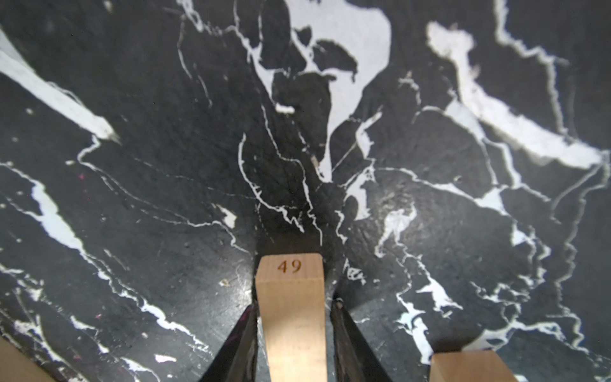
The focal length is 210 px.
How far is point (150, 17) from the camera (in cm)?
6.4
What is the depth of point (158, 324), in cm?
10.3
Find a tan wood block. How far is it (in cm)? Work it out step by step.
Location: (289, 280)
Edges: (261, 319), (325, 317)
Apparent size = √((325 − 261)² + (319 − 317)²) = 64 px
Real size ≈ 2.4 cm
Distance = focal length × real size ÷ apparent size = 210 × 2.4 ÷ 64 = 7.9 cm
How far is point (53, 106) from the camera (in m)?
0.073
